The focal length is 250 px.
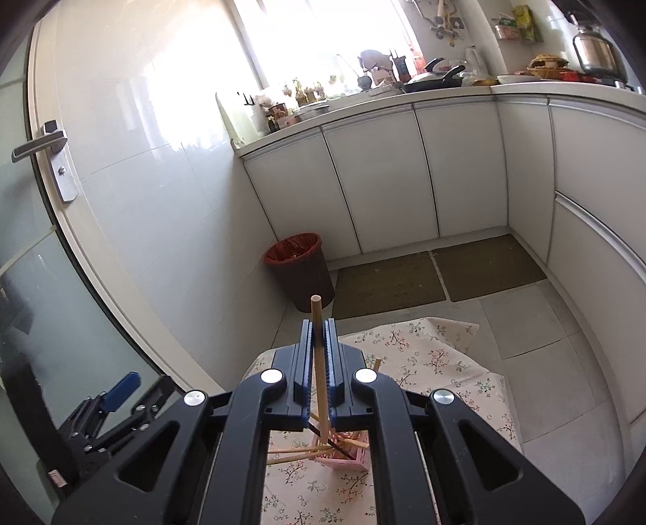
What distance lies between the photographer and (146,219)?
21.85 inches

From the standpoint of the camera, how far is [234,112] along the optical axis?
1.01 m

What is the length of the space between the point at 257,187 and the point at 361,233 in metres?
0.55

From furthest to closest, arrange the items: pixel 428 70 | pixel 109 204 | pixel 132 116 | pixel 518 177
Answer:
pixel 428 70 > pixel 518 177 > pixel 132 116 > pixel 109 204

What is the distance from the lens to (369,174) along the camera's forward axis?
1.02 metres

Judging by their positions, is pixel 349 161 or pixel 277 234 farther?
pixel 277 234

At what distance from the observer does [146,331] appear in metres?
0.40

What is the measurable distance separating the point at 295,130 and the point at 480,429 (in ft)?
3.62

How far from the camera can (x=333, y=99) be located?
1.30m

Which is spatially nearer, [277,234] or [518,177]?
[518,177]

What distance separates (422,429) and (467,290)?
1.03 metres

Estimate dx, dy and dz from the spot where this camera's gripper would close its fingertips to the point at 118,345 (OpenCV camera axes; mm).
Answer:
(-380, 112, 213)

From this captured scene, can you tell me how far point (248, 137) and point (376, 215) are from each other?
0.75m

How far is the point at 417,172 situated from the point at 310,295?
728mm

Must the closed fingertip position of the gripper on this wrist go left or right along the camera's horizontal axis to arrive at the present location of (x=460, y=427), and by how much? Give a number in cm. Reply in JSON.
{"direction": "right", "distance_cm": 4.2}

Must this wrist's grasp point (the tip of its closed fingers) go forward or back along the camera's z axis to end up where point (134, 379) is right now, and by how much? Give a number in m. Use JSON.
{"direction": "forward", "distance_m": 0.059}

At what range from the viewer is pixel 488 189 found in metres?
0.94

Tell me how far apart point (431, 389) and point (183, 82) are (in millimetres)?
1285

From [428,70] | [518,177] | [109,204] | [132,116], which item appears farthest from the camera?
[428,70]

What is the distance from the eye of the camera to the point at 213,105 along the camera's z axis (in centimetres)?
88.6

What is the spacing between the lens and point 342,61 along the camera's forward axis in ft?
3.96

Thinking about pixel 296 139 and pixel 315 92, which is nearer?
pixel 296 139

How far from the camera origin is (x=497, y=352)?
630mm

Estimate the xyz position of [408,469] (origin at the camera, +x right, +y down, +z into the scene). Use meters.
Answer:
(0.021, 0.048, 0.041)

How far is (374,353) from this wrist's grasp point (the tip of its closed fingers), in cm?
44.1

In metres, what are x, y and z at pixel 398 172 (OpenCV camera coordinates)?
(0.349, -0.413, 0.992)

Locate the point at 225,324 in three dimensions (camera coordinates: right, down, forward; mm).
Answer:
(-322, 197, 804)
